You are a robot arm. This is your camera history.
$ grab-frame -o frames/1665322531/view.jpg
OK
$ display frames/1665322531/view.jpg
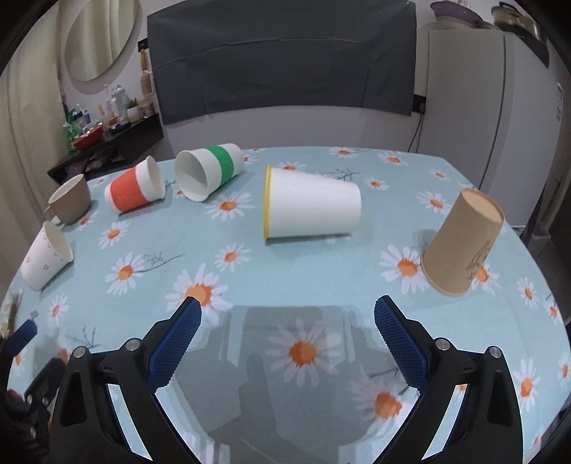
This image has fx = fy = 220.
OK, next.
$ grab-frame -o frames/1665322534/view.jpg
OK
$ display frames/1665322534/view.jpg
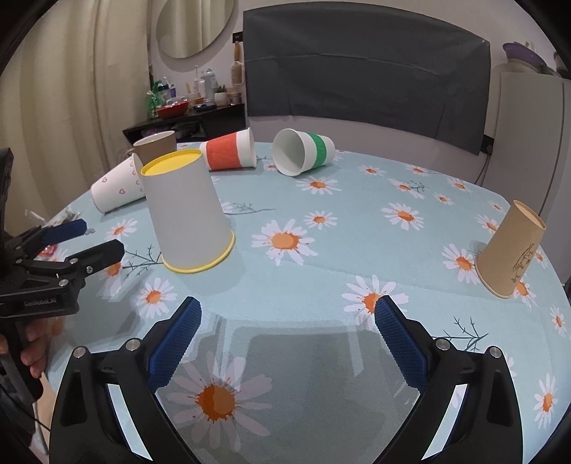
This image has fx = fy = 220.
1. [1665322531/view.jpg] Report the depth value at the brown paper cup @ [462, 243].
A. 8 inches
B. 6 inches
B
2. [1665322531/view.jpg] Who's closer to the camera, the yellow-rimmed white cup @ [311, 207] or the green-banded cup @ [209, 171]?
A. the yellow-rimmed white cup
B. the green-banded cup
A
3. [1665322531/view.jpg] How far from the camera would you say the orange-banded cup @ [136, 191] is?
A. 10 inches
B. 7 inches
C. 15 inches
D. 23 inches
A
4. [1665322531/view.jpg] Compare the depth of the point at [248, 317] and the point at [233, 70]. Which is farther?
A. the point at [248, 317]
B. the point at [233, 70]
B
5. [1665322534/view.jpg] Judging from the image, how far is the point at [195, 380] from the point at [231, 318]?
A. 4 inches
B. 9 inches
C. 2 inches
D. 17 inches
C
